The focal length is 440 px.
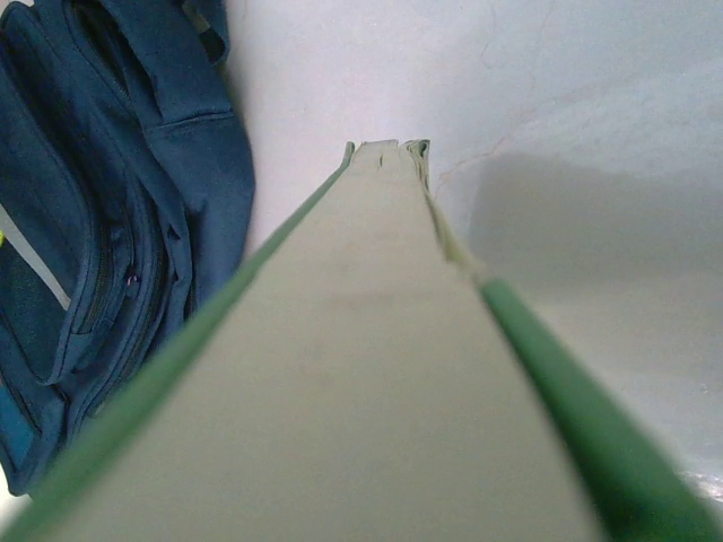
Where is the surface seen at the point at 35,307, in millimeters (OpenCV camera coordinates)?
(-214, 26, 291)

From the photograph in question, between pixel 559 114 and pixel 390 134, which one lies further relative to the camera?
pixel 390 134

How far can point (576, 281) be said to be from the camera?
0.466 feet

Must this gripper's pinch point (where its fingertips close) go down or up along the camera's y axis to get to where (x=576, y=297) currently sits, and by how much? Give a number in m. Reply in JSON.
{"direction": "up", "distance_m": 0.025}

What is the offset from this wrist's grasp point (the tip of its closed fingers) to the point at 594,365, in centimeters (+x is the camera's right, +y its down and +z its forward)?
(7.5, -0.3, 4.8)

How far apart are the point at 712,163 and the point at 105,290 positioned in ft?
0.905

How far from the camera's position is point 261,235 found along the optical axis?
10.33 inches

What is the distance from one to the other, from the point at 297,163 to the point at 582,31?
0.462ft

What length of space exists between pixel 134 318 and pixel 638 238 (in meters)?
0.250

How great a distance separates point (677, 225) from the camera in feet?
0.399

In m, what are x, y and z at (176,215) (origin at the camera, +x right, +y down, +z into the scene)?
(-0.101, -0.030, 0.246)

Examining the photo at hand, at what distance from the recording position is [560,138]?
14.0 centimetres

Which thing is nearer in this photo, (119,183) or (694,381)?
(694,381)

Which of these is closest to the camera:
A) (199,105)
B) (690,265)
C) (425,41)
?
(690,265)

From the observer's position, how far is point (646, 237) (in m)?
0.127

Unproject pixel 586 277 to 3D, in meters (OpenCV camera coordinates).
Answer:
(0.073, 0.003, 0.140)

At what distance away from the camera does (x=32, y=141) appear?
248 millimetres

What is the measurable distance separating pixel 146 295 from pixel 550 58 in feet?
0.748

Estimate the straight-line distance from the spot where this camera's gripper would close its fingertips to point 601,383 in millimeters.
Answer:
90

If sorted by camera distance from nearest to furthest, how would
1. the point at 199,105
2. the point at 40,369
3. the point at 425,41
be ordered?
1. the point at 425,41
2. the point at 199,105
3. the point at 40,369

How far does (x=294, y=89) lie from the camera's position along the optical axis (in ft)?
0.739

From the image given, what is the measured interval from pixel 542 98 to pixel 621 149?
3.0 centimetres

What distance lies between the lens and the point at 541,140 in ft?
0.472

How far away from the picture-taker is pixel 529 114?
146 millimetres

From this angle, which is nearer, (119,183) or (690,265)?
(690,265)

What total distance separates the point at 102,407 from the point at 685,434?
1.042 ft

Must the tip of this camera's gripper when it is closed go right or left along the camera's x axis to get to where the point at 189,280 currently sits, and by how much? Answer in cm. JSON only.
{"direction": "left", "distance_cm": 9.7}
